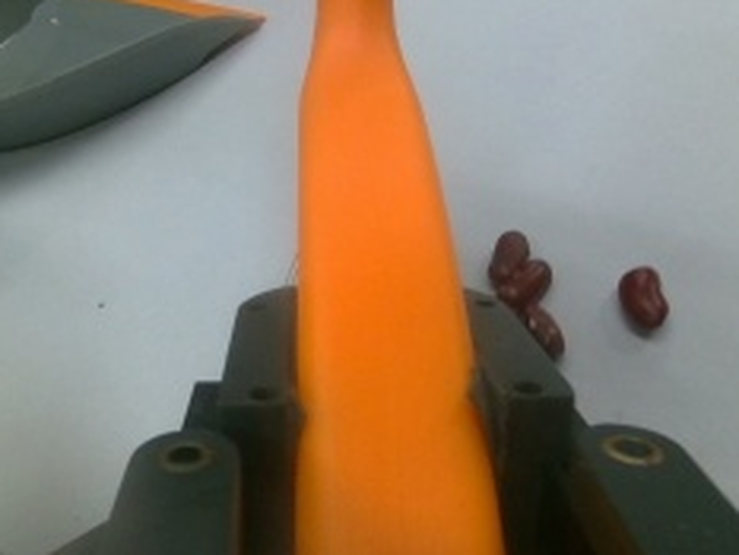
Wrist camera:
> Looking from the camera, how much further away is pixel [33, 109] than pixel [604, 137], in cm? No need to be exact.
7
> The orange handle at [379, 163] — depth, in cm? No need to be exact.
9
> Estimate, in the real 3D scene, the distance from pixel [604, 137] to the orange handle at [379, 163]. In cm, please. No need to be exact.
13
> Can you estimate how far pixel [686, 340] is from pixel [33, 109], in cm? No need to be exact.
25
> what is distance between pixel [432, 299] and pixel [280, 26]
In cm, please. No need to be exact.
25
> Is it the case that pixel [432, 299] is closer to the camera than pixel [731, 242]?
Yes
